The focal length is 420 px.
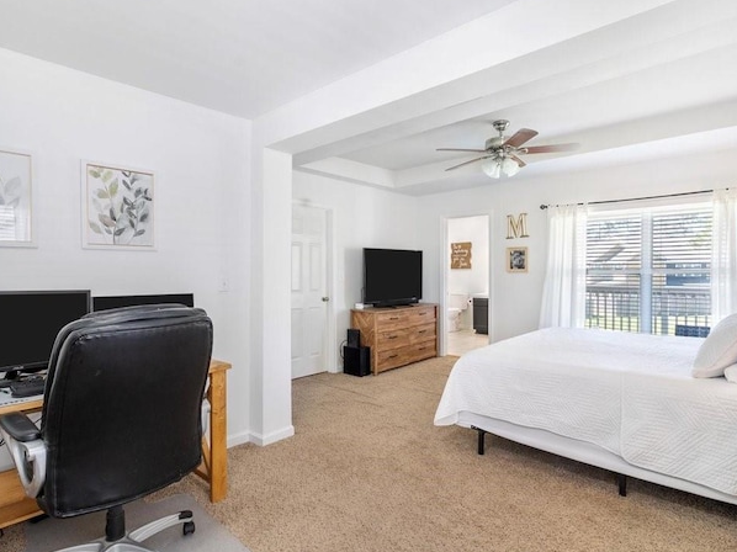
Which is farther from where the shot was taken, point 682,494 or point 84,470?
point 682,494

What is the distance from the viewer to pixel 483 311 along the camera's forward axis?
806 centimetres

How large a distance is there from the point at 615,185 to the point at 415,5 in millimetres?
3615

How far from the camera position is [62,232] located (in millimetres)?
2405

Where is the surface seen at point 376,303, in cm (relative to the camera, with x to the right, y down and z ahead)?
(10, 36, 544)

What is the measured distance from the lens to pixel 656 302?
172 inches

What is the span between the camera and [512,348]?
307cm

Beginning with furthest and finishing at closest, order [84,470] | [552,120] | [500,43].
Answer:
[552,120] > [500,43] > [84,470]

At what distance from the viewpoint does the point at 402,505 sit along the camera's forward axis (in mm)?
2262

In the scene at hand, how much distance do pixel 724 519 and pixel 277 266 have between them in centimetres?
301

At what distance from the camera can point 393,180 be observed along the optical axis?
5.53 m

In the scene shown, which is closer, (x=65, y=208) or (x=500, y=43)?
(x=500, y=43)

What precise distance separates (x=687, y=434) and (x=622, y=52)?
1.83 m

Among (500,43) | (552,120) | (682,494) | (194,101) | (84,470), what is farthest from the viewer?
(552,120)

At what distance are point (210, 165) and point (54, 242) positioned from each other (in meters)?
1.09

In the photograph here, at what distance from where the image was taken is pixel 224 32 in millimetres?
2065

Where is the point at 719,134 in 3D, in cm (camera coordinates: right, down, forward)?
(284, -114, 339)

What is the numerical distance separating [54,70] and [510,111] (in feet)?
9.95

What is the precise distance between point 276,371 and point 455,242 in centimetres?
640

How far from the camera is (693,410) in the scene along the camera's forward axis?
2.05 m

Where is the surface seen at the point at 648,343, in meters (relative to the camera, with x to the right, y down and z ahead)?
(2.18, 0.52, 3.25)

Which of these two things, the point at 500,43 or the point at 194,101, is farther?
the point at 194,101

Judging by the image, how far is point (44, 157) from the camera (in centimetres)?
235
